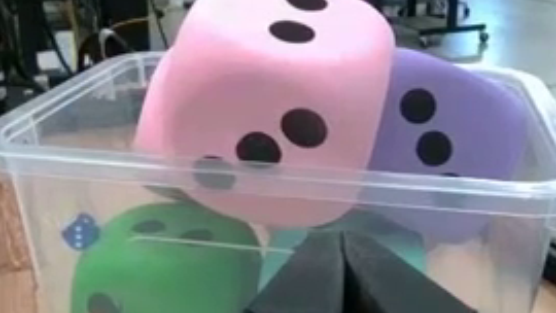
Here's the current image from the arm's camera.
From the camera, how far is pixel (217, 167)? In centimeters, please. Looks like 25.2 centimeters.
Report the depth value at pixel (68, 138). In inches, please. The camera is 13.4 inches from pixel (68, 138).
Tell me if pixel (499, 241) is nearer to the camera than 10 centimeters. No.
